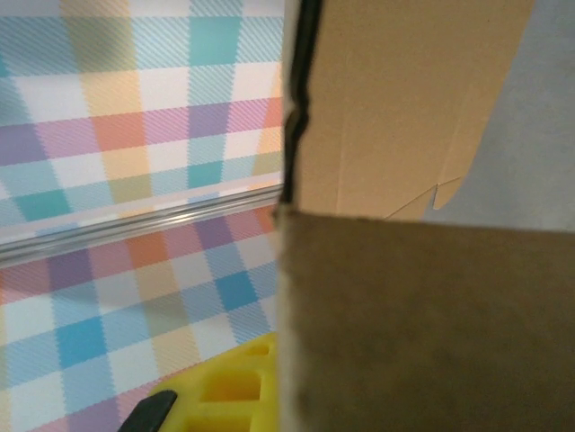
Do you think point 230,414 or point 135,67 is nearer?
point 230,414

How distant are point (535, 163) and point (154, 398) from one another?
1.804 feet

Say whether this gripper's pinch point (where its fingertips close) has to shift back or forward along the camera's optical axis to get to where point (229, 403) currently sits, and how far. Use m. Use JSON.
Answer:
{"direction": "back", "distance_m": 0.032}

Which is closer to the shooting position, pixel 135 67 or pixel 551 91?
pixel 551 91

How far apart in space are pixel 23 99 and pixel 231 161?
0.437 metres

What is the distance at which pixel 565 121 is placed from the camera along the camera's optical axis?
0.424 metres

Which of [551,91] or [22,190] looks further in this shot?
[22,190]

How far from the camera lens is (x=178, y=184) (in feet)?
2.842

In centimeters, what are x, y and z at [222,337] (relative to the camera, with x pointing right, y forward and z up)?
(-14.0, 80.9, -27.7)

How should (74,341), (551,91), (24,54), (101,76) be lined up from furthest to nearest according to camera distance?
(74,341) → (101,76) → (24,54) → (551,91)

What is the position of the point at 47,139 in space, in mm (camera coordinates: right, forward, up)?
(-417, 618, 136)

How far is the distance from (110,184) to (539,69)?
0.784 m

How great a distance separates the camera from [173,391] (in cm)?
6.4

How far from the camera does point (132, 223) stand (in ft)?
2.913

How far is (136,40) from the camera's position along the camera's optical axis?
0.544 metres

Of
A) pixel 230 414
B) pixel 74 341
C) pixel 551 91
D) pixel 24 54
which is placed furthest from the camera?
pixel 74 341

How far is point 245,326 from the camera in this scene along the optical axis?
0.835 meters

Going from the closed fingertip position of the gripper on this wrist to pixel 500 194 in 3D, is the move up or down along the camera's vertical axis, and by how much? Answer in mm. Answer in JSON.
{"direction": "up", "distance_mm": 68}

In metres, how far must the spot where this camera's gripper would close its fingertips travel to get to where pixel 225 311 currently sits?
0.788

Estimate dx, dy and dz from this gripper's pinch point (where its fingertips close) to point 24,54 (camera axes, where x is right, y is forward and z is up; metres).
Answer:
(-0.367, 0.402, 0.265)

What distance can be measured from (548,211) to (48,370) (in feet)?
2.993

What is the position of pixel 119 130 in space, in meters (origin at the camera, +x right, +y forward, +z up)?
(-0.311, 0.664, 0.165)

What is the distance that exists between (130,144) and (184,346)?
448 mm

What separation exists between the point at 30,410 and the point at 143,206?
1.526 ft

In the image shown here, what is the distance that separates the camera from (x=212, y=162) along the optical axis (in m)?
0.852

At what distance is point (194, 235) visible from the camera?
0.936 meters

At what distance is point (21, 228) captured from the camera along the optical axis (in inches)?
30.04
